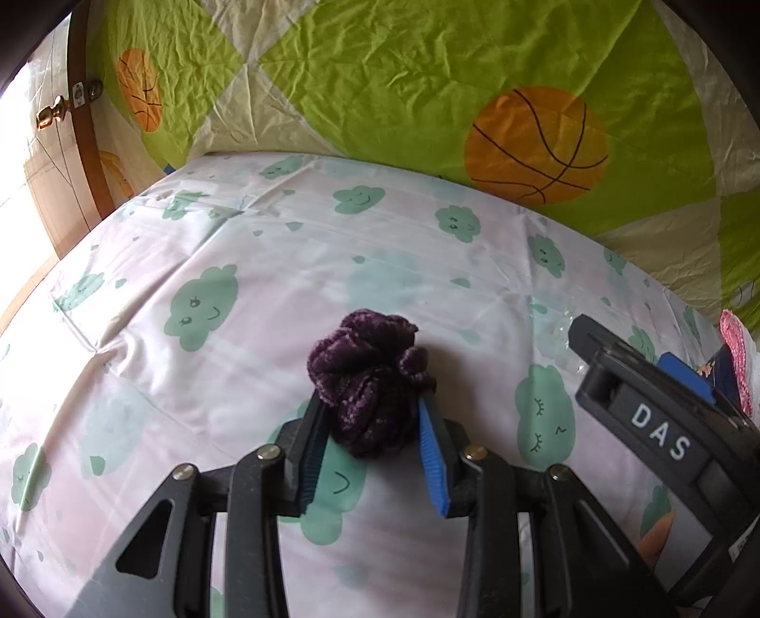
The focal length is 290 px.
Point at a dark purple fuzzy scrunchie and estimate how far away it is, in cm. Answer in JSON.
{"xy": [368, 381], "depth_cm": 10.6}
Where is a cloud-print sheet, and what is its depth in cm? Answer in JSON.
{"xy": [247, 266], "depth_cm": 18.2}
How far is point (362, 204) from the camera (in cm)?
25.1
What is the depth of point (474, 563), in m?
0.040
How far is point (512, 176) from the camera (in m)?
0.248
